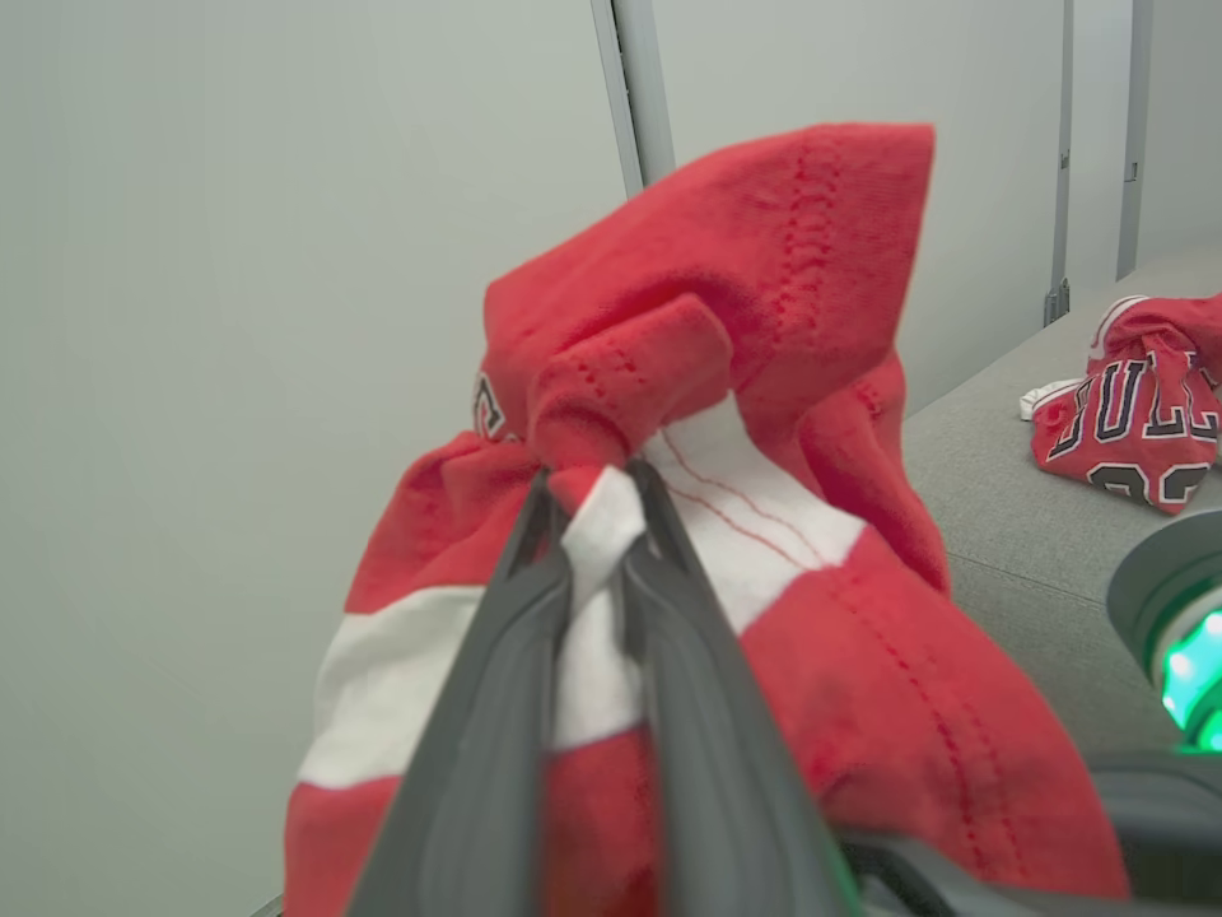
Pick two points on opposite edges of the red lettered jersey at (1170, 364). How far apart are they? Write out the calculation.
Physical size ≈ 14.7 cm
Edges: (1092, 484), (1216, 296)
Size in pixels = √((1216 − 1092)² + (484 − 296)²) = 225 px
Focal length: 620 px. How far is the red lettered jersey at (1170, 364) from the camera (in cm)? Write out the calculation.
Distance from the camera = focal length × physical size / size in pixels = 620 × 14.7 / 225 = 40.5 cm
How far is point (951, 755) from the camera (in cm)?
7.5
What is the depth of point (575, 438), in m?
0.09
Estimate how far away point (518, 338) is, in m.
0.10
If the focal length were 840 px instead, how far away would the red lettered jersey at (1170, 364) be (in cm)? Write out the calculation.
Distance from the camera = focal length × physical size / size in pixels = 840 × 14.7 / 225 = 54.9 cm
